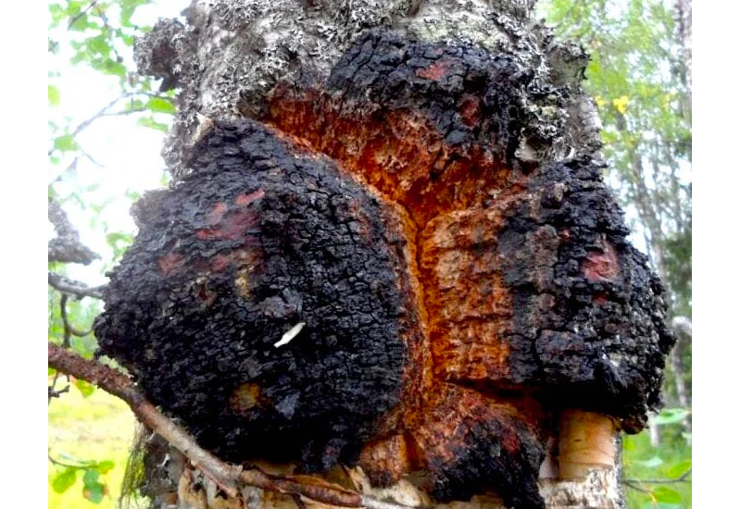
<question>i need the depth for the cracked black crust at (284, 293)</question>
<answer>65.1 cm</answer>
<question>Can you tell how far the spot at pixel (255, 177) is from the camera?</question>
<answer>67.4 cm</answer>
<question>Depth reading at the spot at pixel (478, 148)?</question>
<answer>69.8 cm</answer>
<question>For the log: distance between the cracked black crust at (284, 293) and the spot at pixel (439, 167)?</question>
<answer>14.8 cm</answer>
<question>From the camera, how far is the spot at pixel (420, 265)?</question>
<answer>71.1 cm</answer>
